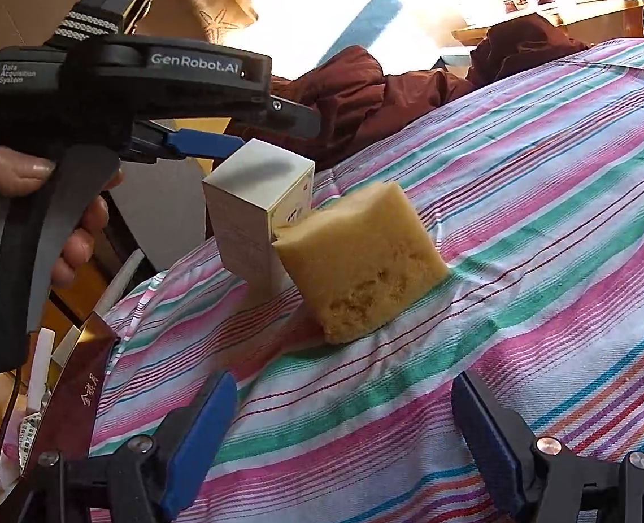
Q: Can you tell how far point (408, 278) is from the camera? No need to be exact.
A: around 0.16 m
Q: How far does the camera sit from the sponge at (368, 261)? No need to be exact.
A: around 0.16 m
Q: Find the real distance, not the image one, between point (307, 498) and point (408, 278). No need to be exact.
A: around 0.11 m
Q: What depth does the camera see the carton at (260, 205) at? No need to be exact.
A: around 0.19 m
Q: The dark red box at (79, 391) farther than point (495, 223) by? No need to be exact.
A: around 0.08 m
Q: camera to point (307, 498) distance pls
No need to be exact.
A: around 0.11 m
